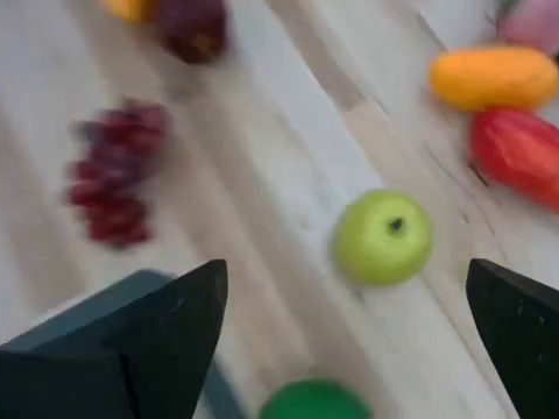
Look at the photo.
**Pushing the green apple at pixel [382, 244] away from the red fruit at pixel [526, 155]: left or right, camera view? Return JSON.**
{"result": "left"}

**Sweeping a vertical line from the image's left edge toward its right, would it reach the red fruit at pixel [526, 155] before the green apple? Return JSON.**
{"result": "no"}

